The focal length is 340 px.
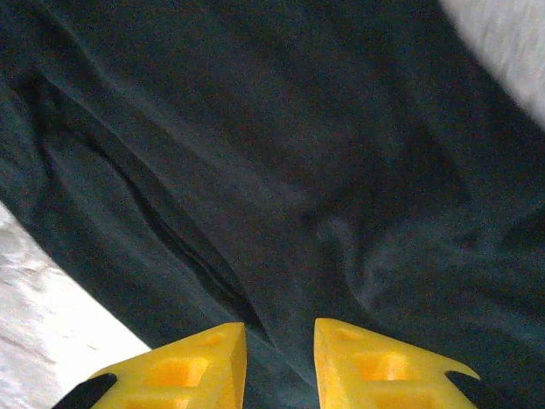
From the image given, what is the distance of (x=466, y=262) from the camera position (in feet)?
0.393

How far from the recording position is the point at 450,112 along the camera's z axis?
0.105 metres

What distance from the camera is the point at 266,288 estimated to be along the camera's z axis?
16.5cm

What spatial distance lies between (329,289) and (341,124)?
0.073 meters

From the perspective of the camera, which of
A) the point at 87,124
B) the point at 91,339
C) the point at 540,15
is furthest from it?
the point at 91,339

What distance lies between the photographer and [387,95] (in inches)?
4.38

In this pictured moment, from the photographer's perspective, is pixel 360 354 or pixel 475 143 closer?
pixel 360 354

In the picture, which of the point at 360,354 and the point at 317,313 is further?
the point at 317,313

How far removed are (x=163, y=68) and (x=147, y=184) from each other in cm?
5.7

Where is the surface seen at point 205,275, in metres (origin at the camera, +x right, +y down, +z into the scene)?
(-0.035, 0.037, 0.179)

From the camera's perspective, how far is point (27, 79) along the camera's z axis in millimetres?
181

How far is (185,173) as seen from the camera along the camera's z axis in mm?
159

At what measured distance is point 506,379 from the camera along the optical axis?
13.0 centimetres

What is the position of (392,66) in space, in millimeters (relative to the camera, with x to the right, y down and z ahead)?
(38, -44, 107)

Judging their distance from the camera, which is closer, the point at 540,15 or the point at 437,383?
the point at 437,383

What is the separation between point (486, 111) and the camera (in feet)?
0.331

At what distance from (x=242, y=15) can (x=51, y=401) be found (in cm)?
45.5

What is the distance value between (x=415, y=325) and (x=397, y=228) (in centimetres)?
4.2

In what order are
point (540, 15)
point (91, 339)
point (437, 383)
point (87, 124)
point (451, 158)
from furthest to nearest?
1. point (91, 339)
2. point (87, 124)
3. point (451, 158)
4. point (540, 15)
5. point (437, 383)

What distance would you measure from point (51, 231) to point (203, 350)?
0.205m

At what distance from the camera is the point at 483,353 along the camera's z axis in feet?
0.426

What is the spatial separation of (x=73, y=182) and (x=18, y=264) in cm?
14.4

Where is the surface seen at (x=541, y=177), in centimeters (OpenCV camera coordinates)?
(8.1, -0.8, 10.1)
